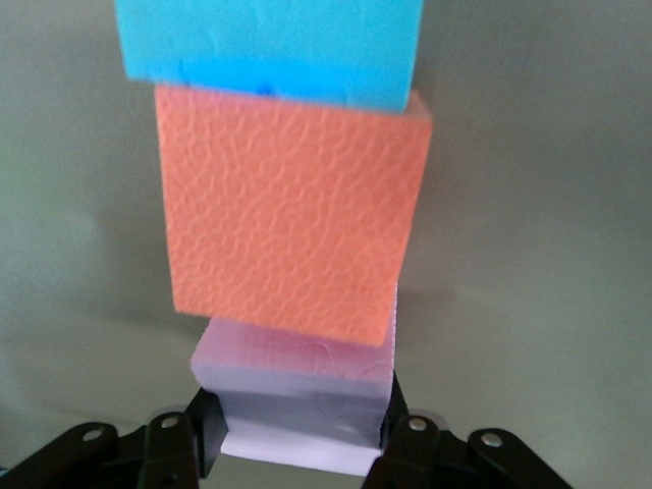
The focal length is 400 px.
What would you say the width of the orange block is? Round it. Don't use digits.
Two inches

